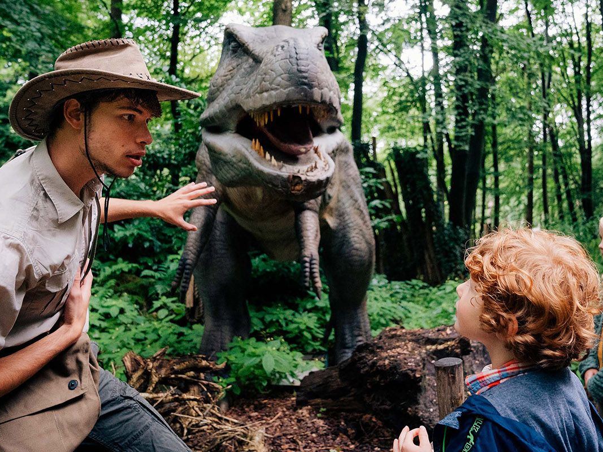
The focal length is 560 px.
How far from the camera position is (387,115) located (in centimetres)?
1644

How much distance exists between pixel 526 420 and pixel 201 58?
15331mm

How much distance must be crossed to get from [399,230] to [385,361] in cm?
625

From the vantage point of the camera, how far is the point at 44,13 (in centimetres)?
784

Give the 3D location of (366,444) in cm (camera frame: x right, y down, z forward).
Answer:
(44, 146, 372)

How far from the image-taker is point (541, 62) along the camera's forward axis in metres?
10.4

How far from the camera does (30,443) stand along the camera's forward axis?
5.76 feet

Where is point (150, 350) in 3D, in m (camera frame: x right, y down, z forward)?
(-1.19, 0.98, 4.58)

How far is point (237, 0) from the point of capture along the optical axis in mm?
11679

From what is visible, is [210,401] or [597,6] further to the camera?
[597,6]

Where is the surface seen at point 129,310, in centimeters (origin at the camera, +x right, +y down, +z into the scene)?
(-159, 78, 539)

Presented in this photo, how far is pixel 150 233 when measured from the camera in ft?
22.8

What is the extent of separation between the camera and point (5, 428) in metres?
1.74

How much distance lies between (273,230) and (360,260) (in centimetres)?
76

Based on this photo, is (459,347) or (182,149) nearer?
(459,347)

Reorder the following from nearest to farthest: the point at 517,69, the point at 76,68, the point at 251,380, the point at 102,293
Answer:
the point at 76,68 < the point at 251,380 < the point at 102,293 < the point at 517,69

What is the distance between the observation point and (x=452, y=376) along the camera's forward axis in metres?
2.52

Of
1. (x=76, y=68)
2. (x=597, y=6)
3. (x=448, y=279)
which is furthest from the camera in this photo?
(x=597, y=6)

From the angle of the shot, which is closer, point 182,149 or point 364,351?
point 364,351

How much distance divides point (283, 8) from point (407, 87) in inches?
218

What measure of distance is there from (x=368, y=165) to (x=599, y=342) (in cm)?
625

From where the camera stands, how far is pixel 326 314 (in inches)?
244

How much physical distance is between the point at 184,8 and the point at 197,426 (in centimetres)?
918
